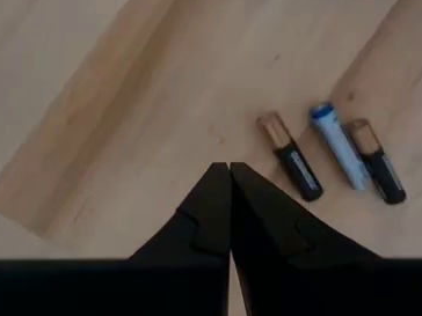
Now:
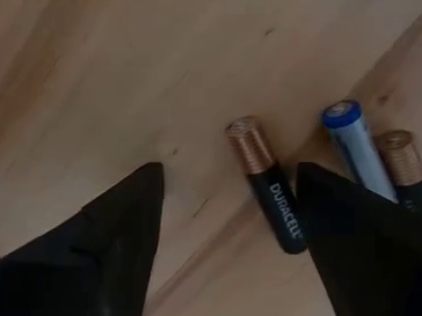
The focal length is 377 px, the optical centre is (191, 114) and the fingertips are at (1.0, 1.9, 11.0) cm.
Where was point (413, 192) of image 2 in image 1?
[372, 157]
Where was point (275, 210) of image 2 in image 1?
[295, 170]
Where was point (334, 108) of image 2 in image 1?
[316, 107]
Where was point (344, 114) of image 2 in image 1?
[322, 110]
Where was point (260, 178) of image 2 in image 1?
[282, 152]
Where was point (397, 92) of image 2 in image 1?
[354, 94]
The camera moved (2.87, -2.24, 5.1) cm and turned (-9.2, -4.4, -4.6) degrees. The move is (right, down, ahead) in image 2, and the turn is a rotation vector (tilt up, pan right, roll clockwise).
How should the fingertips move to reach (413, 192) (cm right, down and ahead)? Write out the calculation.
In image 1: (372, 157)
Lens distortion: small
Without the rotation = (372, 157) rotated by (9.2, 4.4, 4.6) degrees = (406, 113)
Parallax in y = 113 - 192 = -79 px
Pixels from centre = 113 - 114 = -1 px
Depth = (focal length × move down - pixels from centre × move ahead) / parallax = (377 × (-2.24) - (-1) × 5.1) / (-79) = (-844.48 - (-5.1)) / (-79) = -839.38 / (-79) = 10.6 cm
Right of the camera = (x - centre x) × depth / focal length = (413 - 191) × 10.6 / 377 = 6.2 cm
Down from the camera = (y - centre y) × depth / focal length = (192 - 114) × 10.6 / 377 = 2.2 cm
From the fingertips = (right, down, depth) - fingertips = (6.2, 2.2, 10.6) - (1.0, 1.9, 11.0) = (5.2, 0.3, -0.4) cm
If I closed now, would that point be between the fingertips? no
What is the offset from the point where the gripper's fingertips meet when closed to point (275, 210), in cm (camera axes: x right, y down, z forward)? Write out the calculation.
In image 1: (295, 170)
Lens distortion: small
Without the rotation = (295, 170) rotated by (9.2, 4.4, 4.6) degrees = (323, 119)
Parallax in y = 119 - 210 = -91 px
Pixels from centre = 119 - 114 = 5 px
Depth = (focal length × move down - pixels from centre × move ahead) / parallax = (377 × (-2.24) - 5 × 5.1) / (-91) = (-844.48 - 25.5) / (-91) = -869.98 / (-91) = 9.6 cm
Right of the camera = (x - centre x) × depth / focal length = (275 - 191) × 9.6 / 377 = 2.1 cm
Down from the camera = (y - centre y) × depth / focal length = (210 - 114) × 9.6 / 377 = 2.4 cm
From the fingertips = (right, down, depth) - fingertips = (2.1, 2.4, 9.6) - (1.0, 1.9, 11.0) = (1.1, 0.5, -1.4) cm
If I closed now, would that point be between the fingertips? yes
